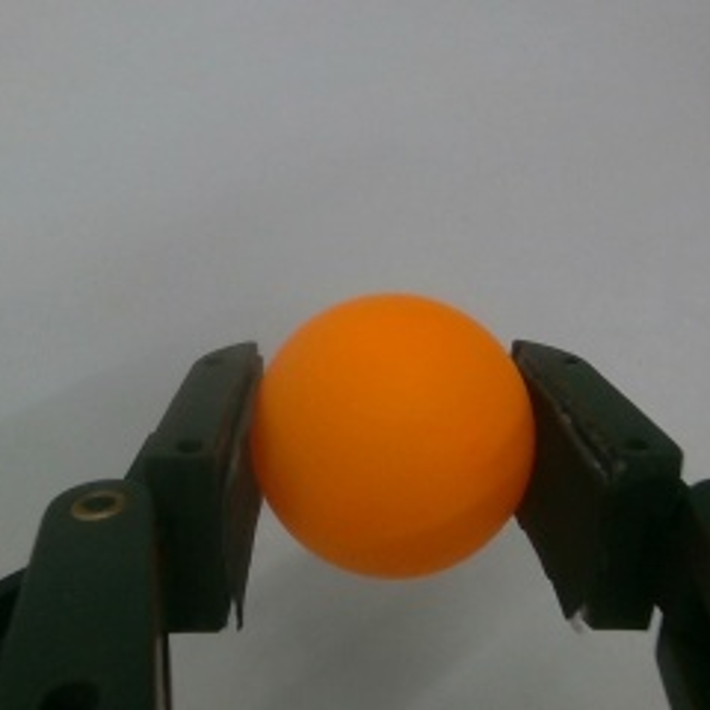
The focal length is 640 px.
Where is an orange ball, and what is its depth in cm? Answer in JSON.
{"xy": [394, 430], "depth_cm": 6.9}
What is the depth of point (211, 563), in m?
0.07
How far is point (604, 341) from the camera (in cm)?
19.5
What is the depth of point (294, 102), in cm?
23.7
